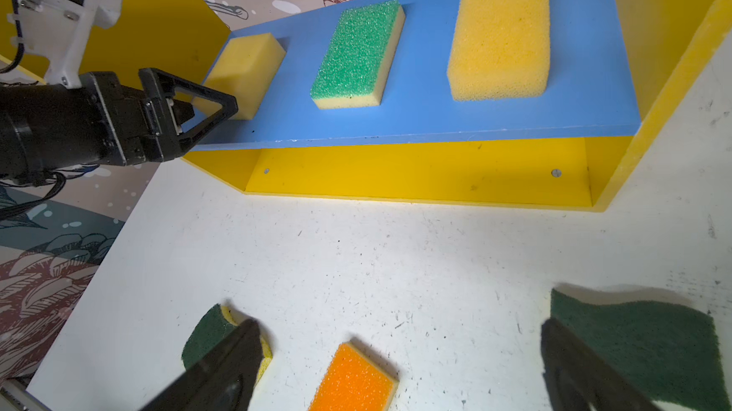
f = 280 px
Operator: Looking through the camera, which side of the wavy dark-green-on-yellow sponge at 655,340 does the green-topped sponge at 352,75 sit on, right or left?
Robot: Left
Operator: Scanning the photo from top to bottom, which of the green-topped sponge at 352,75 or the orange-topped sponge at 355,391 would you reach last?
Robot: The orange-topped sponge
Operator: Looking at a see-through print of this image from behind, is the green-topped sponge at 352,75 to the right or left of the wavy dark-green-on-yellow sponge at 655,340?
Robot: Right
